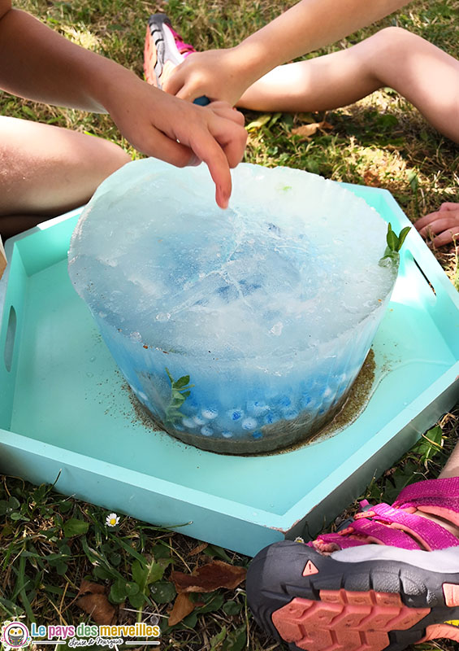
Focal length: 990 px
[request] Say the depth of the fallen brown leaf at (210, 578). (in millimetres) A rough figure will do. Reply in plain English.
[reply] The fallen brown leaf at (210, 578) appears at a camera distance of 708mm.
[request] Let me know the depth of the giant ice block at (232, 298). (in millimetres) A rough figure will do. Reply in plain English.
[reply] The giant ice block at (232, 298) appears at a camera distance of 723mm.
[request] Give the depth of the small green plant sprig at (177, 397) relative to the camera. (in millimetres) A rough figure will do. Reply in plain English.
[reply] The small green plant sprig at (177, 397) lies at roughly 730mm from the camera.
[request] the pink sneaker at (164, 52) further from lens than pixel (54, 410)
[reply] yes
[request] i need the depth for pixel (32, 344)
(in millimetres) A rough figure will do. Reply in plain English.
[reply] The picture puts pixel (32, 344) at a depth of 886mm.
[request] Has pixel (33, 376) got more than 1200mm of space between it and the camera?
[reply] no
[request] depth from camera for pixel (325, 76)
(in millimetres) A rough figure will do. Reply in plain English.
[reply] The depth of pixel (325, 76) is 1123mm.
